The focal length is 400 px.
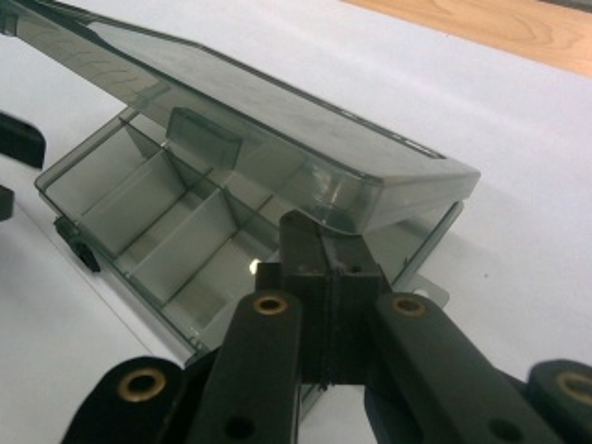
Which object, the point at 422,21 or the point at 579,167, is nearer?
the point at 579,167

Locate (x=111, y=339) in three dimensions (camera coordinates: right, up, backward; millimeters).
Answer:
(-100, -64, -213)

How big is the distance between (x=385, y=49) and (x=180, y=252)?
22.1cm

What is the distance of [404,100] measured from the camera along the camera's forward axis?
27.8 centimetres

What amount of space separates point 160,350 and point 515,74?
0.933ft

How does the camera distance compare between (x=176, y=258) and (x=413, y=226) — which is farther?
(x=176, y=258)

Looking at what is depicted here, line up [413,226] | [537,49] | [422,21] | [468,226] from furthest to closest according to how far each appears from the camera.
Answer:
[422,21], [537,49], [468,226], [413,226]

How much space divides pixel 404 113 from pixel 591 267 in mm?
138

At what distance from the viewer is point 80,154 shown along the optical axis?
236 millimetres

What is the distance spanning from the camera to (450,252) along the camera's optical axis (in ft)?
0.710

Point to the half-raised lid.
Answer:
(256, 102)

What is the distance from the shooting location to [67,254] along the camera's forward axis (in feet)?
0.807

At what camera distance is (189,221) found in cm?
19.6

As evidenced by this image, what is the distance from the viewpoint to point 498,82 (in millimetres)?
276

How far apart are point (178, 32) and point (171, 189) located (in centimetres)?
19.0

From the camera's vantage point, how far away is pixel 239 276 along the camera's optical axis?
22.3 centimetres

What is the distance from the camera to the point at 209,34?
35.0 cm

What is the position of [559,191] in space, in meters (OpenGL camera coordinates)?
(0.145, 0.017, -0.228)
